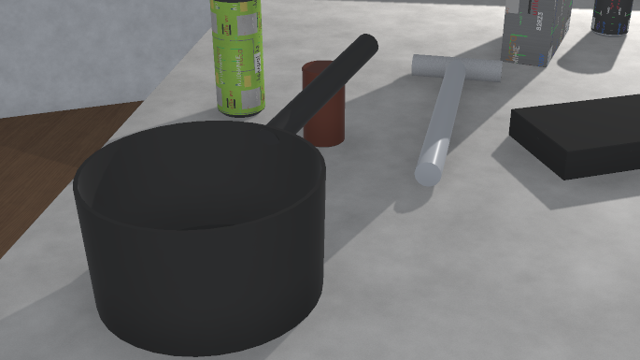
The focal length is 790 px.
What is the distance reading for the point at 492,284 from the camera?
0.584 m

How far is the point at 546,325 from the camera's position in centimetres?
54.0

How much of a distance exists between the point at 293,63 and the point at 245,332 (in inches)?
22.67

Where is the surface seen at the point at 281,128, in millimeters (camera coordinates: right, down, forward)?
(-30, -40, 613)

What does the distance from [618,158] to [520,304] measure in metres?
0.248

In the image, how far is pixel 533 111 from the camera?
2.635ft

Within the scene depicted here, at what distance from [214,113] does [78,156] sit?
6.600 feet

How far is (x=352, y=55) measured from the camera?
2.280 ft

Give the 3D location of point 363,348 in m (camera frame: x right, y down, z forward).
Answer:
(0.029, 0.111, 0.522)

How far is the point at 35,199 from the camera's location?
2.490m

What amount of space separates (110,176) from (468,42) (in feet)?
2.183

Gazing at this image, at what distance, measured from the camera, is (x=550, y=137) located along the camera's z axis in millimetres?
745

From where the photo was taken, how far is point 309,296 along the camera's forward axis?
54.9 centimetres

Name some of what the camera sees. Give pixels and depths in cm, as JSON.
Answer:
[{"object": "pot", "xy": [209, 190], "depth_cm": 64.5}, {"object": "hammer", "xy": [447, 106], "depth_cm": 83.1}]

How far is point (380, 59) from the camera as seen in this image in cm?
104.6
